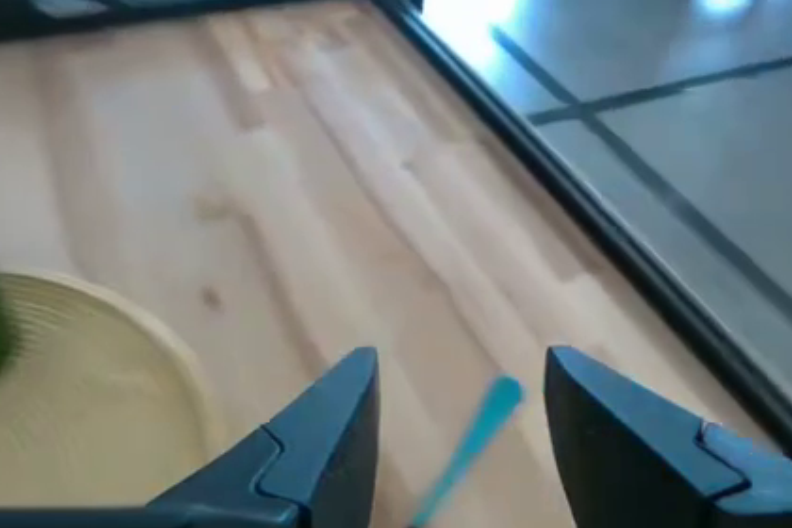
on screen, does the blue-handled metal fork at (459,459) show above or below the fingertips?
In the image, the blue-handled metal fork at (459,459) is below the fingertips.
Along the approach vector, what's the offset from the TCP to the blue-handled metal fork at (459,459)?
The blue-handled metal fork at (459,459) lies ahead of the gripper tips, along the gripper axis, by 194 mm.
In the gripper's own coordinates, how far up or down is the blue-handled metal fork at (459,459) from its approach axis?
To line the gripper up with the blue-handled metal fork at (459,459) in its own frame, it must move 164 mm down.
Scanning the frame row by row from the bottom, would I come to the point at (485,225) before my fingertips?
No.
